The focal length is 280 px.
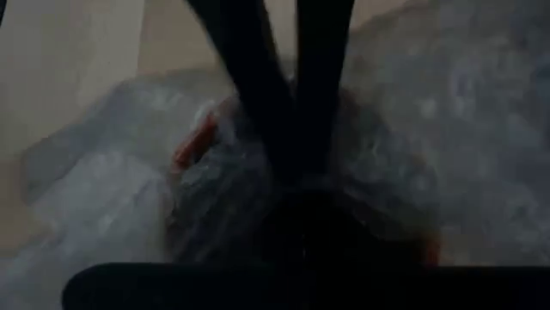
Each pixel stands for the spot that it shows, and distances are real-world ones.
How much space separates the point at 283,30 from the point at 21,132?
0.203m

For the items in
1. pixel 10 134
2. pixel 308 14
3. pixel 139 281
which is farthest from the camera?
pixel 10 134

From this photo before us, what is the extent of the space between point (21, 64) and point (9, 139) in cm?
6.1

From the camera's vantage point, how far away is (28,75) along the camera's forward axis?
0.691 feet

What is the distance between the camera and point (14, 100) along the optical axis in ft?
0.678

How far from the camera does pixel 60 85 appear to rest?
207mm

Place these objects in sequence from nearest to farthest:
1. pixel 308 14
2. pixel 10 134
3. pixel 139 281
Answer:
pixel 139 281, pixel 308 14, pixel 10 134

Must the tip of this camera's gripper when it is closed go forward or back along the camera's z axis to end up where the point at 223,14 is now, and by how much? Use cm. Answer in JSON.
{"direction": "back", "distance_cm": 5.5}

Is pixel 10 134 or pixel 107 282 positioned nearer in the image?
pixel 107 282

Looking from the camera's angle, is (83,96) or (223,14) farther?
(83,96)

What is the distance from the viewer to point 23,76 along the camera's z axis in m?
0.211

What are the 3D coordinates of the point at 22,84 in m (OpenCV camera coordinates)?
(-0.192, -0.054, 0.209)

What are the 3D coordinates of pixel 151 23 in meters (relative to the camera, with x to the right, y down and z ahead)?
(-0.096, -0.103, 0.214)

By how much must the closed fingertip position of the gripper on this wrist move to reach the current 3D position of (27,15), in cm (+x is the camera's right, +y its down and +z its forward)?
(-20.9, -13.1, 11.2)

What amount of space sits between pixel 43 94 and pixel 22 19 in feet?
0.229

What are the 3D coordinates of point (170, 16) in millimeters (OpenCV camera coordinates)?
(-82, -108, 215)

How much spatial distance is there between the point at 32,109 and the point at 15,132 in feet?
0.064

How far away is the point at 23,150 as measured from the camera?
19.6 cm

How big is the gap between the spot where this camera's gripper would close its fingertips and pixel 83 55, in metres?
0.211

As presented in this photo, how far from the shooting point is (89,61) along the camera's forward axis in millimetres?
210

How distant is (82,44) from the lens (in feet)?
0.701

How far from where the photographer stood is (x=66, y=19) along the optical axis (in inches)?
8.63

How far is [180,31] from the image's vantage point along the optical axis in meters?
0.211

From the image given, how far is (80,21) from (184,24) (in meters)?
0.085

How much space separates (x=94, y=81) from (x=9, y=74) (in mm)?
70

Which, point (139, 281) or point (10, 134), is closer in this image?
point (139, 281)
